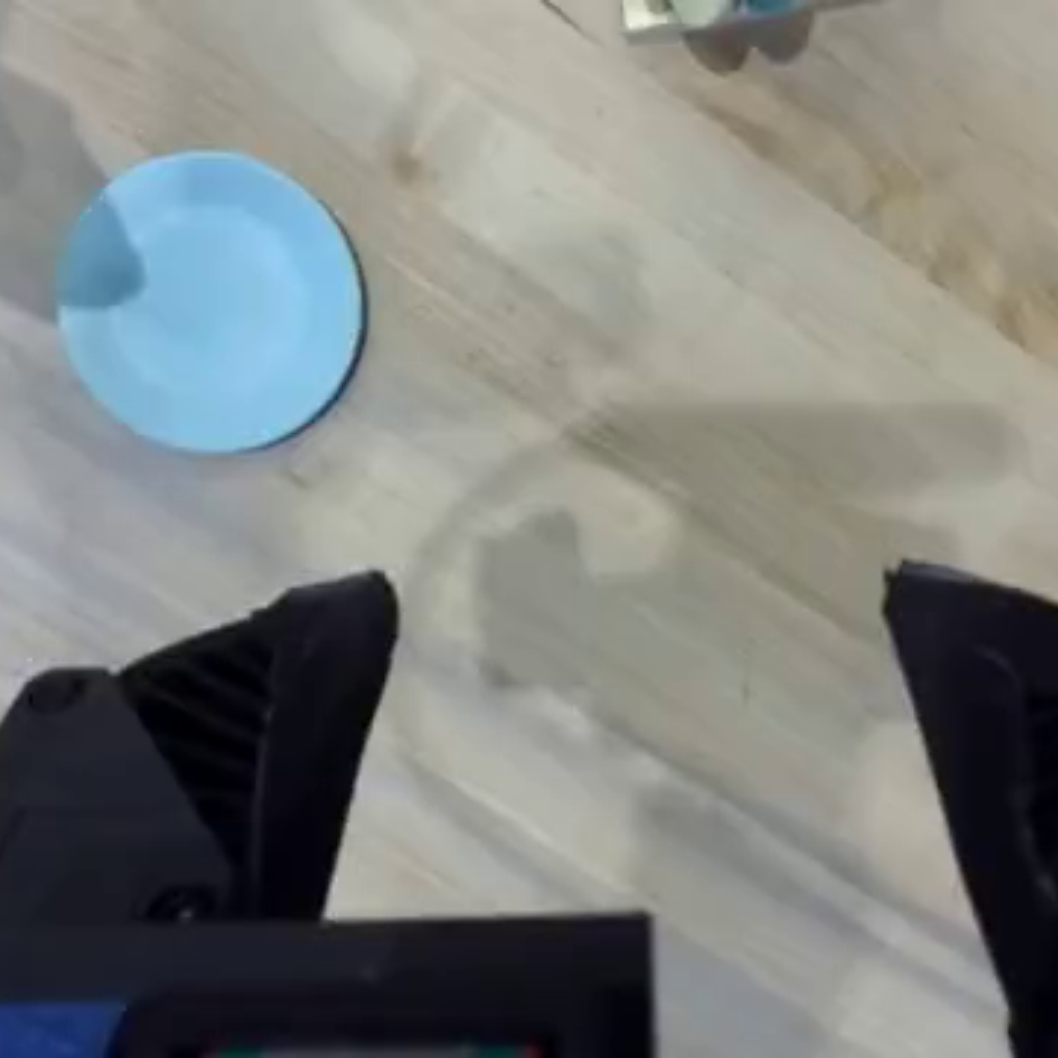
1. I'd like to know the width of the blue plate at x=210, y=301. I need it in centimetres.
11.8 centimetres
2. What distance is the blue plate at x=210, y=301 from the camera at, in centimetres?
41.8 centimetres
